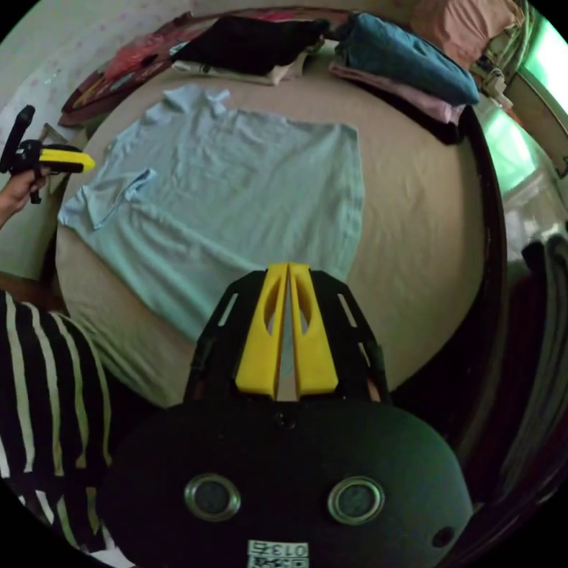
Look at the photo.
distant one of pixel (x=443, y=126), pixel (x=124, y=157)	Pixel (x=124, y=157).
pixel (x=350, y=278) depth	9 inches.
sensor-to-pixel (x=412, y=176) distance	9 inches.
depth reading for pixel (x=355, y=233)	9 inches.
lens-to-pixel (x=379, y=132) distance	10 inches.
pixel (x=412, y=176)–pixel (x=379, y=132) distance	4 inches.
